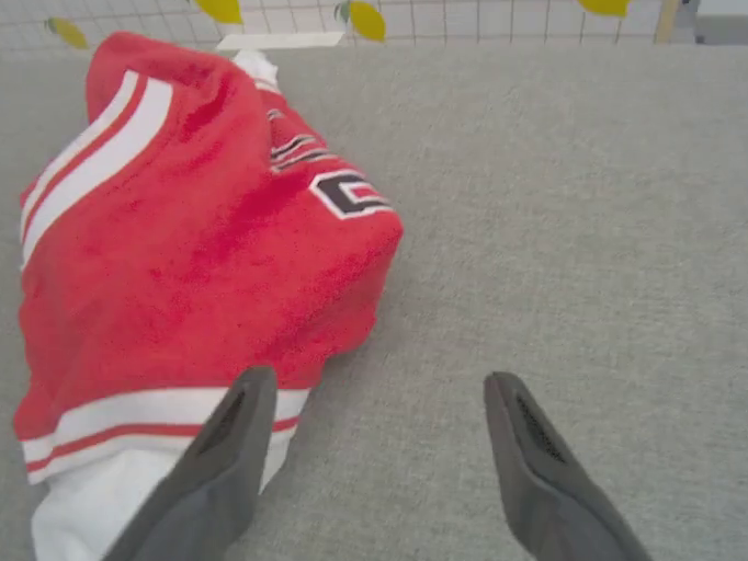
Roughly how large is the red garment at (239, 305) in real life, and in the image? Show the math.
Actual size ≈ 12.6 cm
Opposite edges: (21, 235), (358, 343)
Apparent size = √((358 - 21)² + (343 - 235)²) = 354 px
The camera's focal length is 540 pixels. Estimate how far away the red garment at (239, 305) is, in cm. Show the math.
Distance = focal length × actual size / apparent size = 540 × 12.6 / 354 = 19.2 cm
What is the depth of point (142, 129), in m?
0.198
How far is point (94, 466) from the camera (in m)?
0.168
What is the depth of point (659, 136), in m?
0.258
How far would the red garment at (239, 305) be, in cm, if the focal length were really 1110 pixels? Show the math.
Distance = focal length × actual size / apparent size = 1110 × 12.6 / 354 = 39.5 cm
